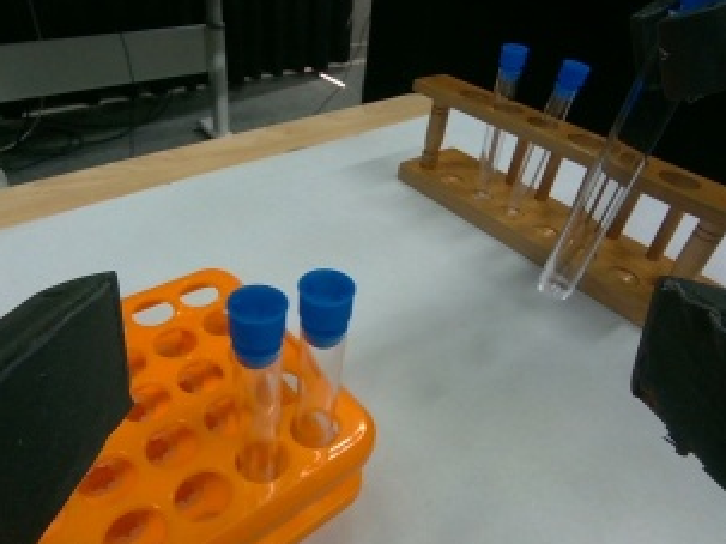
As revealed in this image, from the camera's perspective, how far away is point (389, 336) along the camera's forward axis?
29.9 centimetres

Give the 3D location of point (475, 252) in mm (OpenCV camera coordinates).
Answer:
(79, -14, 376)

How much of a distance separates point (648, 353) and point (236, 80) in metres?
2.474

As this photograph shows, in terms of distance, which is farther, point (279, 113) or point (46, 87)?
point (279, 113)

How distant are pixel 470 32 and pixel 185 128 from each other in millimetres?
1164

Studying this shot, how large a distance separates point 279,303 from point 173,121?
2.063m

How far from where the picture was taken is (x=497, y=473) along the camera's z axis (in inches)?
9.37

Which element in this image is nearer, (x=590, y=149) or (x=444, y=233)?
(x=590, y=149)

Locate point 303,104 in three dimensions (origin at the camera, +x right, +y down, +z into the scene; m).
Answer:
(-0.264, -0.734, 2.266)

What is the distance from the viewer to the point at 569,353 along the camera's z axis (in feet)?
1.001

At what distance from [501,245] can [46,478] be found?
356 mm

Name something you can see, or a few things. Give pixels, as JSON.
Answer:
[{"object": "wooden rack", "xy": [662, 202]}]

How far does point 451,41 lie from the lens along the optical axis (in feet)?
4.230

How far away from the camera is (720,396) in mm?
72

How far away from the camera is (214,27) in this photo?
1.638 metres

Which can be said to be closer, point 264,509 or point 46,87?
point 264,509

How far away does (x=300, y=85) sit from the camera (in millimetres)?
2437

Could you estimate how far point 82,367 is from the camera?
71 mm
